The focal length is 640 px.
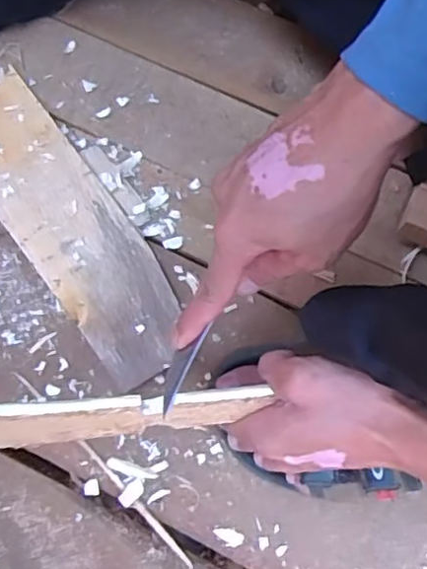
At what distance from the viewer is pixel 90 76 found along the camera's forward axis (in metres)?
0.570

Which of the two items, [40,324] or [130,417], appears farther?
[40,324]

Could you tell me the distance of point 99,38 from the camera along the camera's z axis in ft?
1.899

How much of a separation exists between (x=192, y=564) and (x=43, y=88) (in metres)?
0.417

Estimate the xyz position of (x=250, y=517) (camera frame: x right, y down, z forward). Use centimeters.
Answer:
(2.8, 17.6, 49.6)

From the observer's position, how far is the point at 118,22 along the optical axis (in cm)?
58.6

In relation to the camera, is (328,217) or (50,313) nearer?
(328,217)

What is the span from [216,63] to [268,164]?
28.6 cm

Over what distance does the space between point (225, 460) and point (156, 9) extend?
40.8 centimetres

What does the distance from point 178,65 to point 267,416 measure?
0.342m

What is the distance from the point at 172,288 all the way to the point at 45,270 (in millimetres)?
102

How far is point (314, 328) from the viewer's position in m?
0.348

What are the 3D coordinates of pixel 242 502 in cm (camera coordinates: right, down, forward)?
(2.2, 16.6, 49.8)

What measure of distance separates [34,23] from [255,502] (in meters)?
0.460

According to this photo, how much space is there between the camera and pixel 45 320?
52.5cm

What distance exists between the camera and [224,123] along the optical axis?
22.04 inches

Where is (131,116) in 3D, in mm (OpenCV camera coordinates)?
(-73, -149, 563)

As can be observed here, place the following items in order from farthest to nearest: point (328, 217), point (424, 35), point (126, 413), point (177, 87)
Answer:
point (177, 87) > point (126, 413) > point (328, 217) > point (424, 35)

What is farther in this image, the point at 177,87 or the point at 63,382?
the point at 177,87

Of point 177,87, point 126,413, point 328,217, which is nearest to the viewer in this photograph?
point 328,217

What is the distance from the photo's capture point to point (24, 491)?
49.6 centimetres

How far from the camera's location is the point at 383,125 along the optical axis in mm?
296

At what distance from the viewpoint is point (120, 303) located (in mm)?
507
